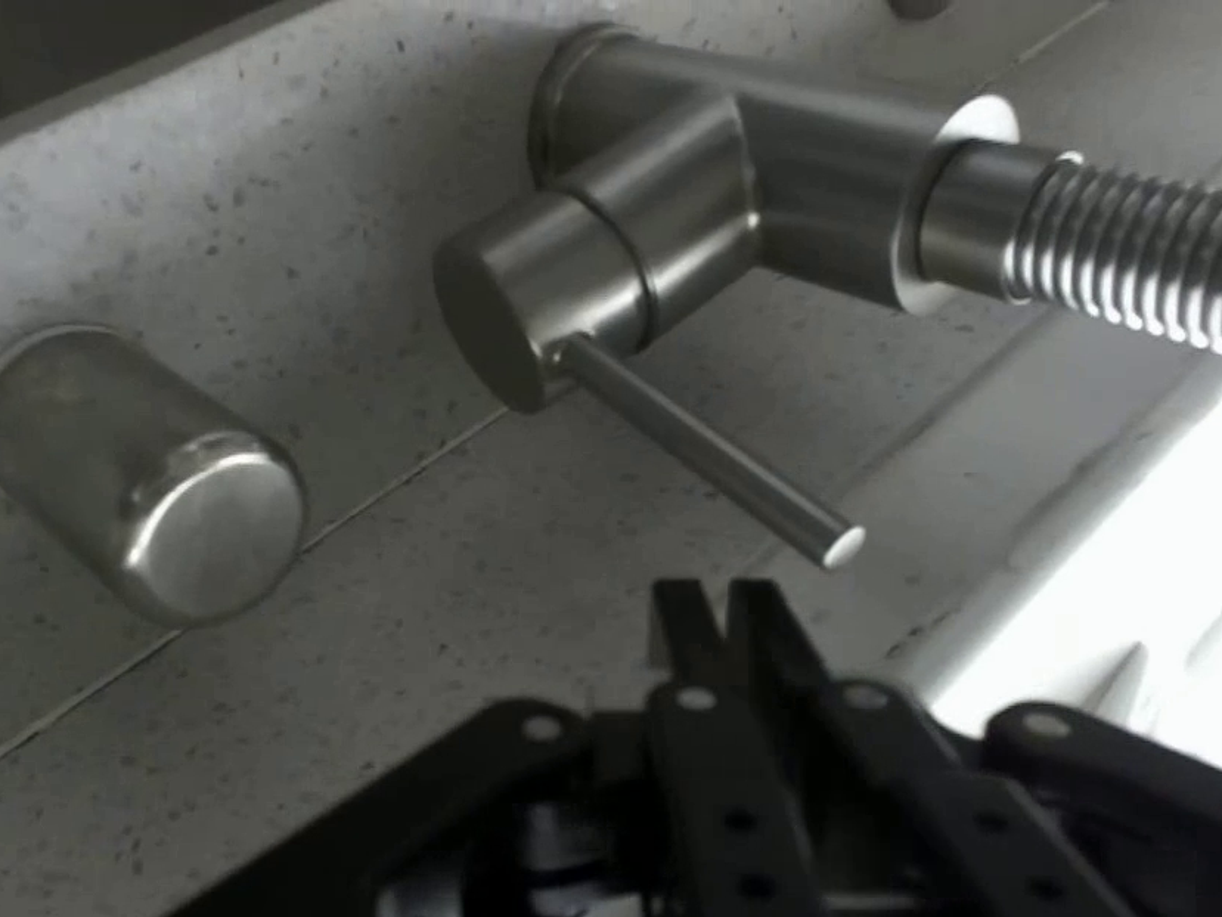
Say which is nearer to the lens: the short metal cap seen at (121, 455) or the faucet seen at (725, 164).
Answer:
short metal cap
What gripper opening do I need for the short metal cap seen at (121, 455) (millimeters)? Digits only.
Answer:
39
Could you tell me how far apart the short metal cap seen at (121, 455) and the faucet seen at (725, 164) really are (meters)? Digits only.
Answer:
0.147
